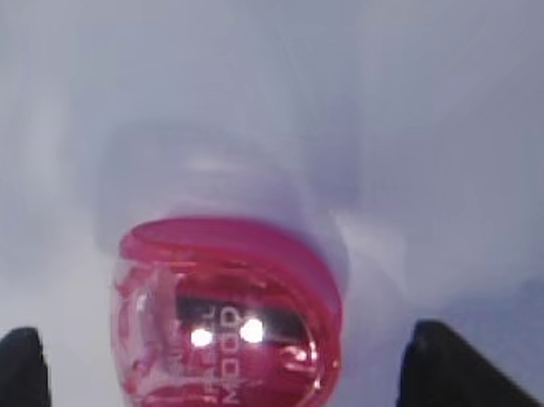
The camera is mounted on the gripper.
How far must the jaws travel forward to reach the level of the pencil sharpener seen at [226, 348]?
0.5in
